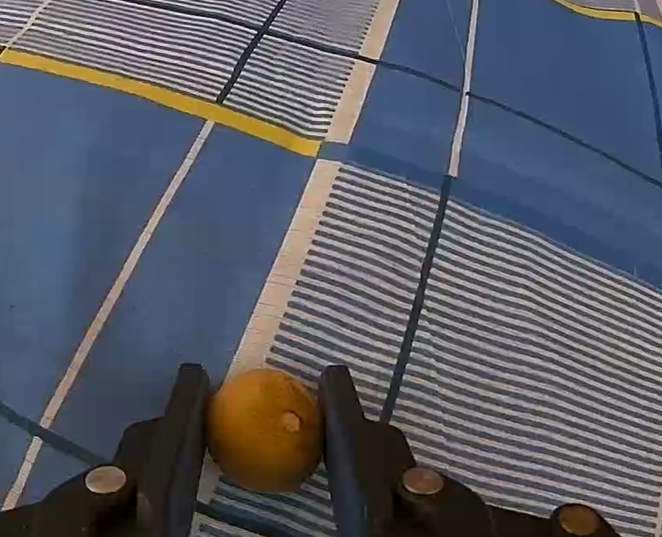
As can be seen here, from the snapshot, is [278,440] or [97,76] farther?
[97,76]

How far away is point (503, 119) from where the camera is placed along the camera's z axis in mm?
180

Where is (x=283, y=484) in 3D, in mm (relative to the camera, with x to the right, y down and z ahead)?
(-9, 47, 108)

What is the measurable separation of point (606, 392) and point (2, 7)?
0.27 metres

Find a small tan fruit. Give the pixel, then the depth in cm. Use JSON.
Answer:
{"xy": [266, 431], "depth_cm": 10.6}

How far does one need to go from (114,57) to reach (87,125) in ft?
0.11

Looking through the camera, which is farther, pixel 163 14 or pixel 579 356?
pixel 163 14

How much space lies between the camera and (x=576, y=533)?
0.233 ft

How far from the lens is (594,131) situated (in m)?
0.19

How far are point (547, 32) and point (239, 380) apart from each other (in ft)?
0.68

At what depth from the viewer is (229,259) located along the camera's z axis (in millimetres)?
140

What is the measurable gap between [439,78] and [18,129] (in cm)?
15.1

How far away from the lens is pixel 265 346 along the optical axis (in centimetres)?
13.1

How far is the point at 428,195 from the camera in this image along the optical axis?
0.16m

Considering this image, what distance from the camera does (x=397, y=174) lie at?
6.35 inches

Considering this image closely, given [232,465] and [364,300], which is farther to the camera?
[364,300]

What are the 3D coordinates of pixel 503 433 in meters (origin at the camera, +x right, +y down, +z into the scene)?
(0.047, 0.044, 0.131)

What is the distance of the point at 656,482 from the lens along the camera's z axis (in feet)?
0.42
